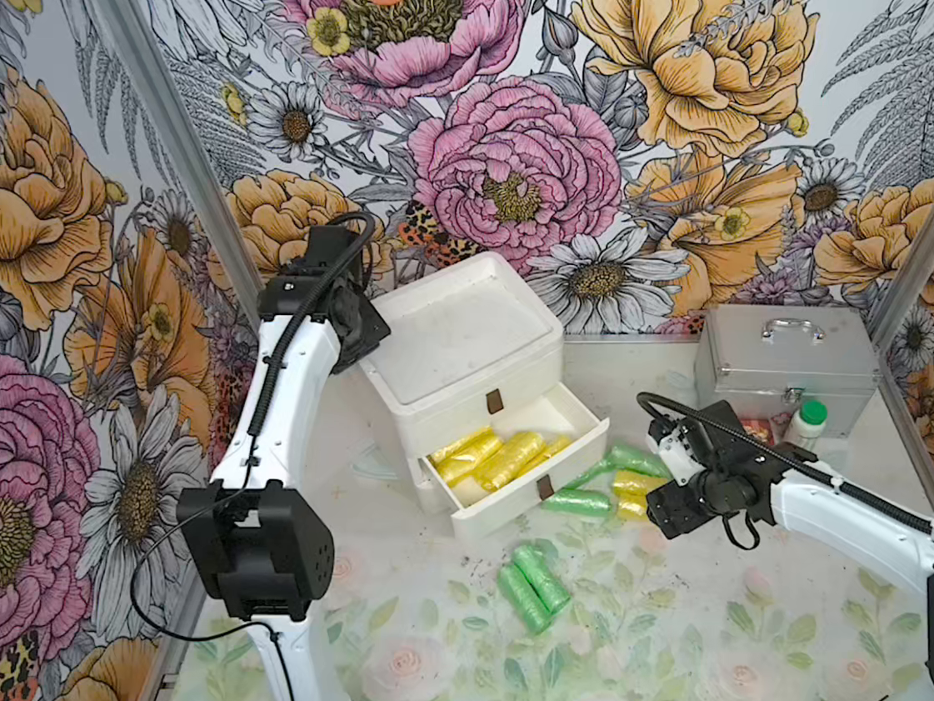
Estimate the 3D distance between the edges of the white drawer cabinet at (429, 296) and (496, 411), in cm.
21.2
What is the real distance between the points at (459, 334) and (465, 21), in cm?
41.7
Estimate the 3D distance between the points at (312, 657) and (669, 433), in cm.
48.3
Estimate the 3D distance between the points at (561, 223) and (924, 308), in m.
0.673
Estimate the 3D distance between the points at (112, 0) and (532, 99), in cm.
54.1
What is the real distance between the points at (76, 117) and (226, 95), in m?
0.211
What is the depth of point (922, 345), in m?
1.144
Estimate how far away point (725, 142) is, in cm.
97.8
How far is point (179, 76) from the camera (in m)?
0.894
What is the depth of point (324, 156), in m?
0.985
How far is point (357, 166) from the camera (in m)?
1.000
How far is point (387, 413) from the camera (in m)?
0.810
